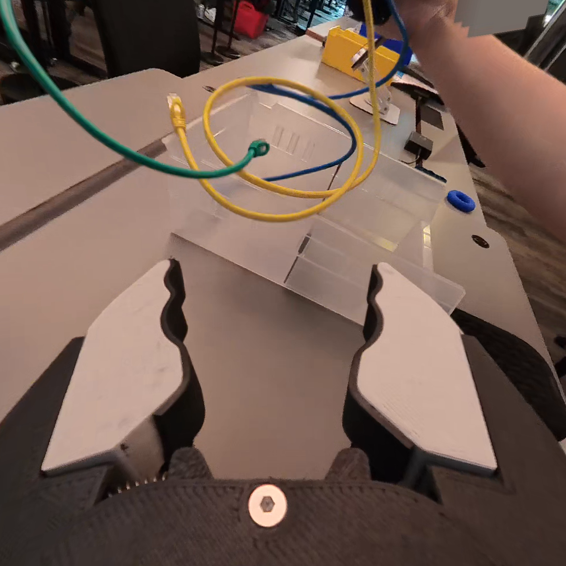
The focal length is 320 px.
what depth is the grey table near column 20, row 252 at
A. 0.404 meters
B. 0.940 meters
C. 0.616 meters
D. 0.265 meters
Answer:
D. 0.265 meters
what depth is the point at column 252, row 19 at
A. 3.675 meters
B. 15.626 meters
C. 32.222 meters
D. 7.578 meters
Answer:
A. 3.675 meters
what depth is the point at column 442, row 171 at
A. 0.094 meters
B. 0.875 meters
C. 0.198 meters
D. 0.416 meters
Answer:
B. 0.875 meters
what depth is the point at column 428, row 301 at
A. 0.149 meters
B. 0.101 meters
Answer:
B. 0.101 meters
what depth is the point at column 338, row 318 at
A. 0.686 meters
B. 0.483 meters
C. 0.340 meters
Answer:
C. 0.340 meters
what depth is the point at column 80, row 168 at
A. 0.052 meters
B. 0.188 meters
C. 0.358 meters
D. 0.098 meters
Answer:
C. 0.358 meters
